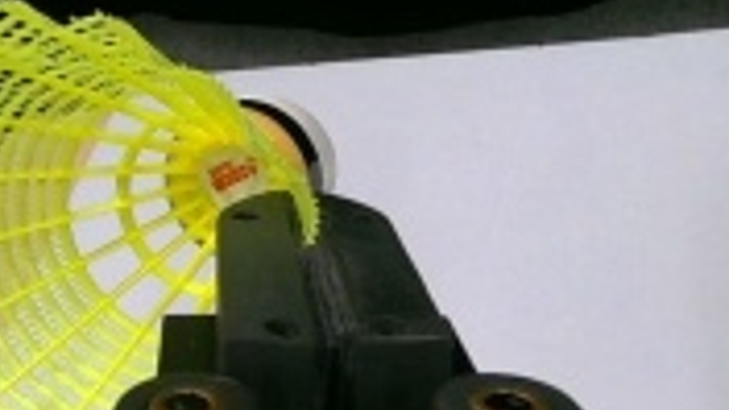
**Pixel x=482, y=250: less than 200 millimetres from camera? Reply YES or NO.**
NO

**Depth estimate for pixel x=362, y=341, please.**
approx. 8.2 centimetres

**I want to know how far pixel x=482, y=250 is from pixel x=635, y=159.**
approx. 8.2 centimetres

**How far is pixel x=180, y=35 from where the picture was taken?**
approx. 144.2 centimetres

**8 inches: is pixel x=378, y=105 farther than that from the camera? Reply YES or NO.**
YES

